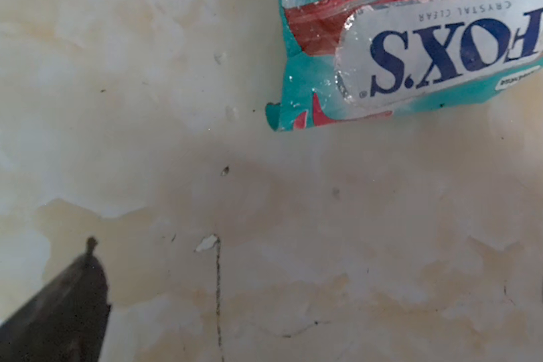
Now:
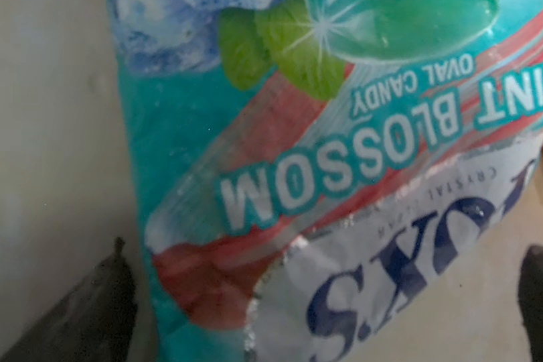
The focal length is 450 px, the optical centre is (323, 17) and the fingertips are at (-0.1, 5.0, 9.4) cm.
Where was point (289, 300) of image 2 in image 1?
[360, 37]
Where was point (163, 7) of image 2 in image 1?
out of view
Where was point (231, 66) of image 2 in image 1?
out of view
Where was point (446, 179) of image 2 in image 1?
[472, 4]
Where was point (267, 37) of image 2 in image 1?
out of view
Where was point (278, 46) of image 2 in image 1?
out of view
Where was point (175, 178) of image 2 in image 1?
out of view
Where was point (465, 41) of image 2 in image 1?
out of view
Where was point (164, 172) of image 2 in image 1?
out of view
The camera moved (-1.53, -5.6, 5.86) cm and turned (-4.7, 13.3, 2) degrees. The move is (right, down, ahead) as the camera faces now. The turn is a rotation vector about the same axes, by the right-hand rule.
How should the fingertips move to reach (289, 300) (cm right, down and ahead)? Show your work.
Same point in image 1: (360, 37)
Lens distortion: small
With the camera's turn undone = (360, 37) rotated by (4.7, -13.3, -2) degrees = (255, 0)
Shift in y = 0 - 300 = -300 px
Pixels from centre = 0 - 17 = -17 px
Depth = (focal length * move down - pixels from centre * move ahead) / shift = (450 * (-5.6) - (-17) * 5.86) / (-300) = (-2520 - (-99.62)) / (-300) = -2420.38 / (-300) = 8.1 cm
Right of the camera: about -0.6 cm
Down from the camera: about 4.8 cm
From the fingertips = (right, down, depth) - fingertips = (-0.6, 4.8, 8.1) - (-0.1, 5.0, 9.4) = (-0.5, -0.2, -1.3) cm
Would the fingertips close on that exact spot? yes
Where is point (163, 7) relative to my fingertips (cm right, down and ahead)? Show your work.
Same point in image 1: out of view, so can't triangulate
Depth by eye: about 8.3 cm
Right of the camera = (x - centre x) * depth / focal length = (163 - 323) * 8.3 / 450 = -3.0 cm
Down from the camera = (y - centre y) * depth / focal length = (7 - 17) * 8.3 / 450 = -0.2 cm
From the fingertips = (right, down, depth) - fingertips = (-3.0, -0.2, 8.3) - (-0.1, 5.0, 9.4) = (-2.9, -5.2, -1.1) cm
Would the fingertips close on that exact spot? no
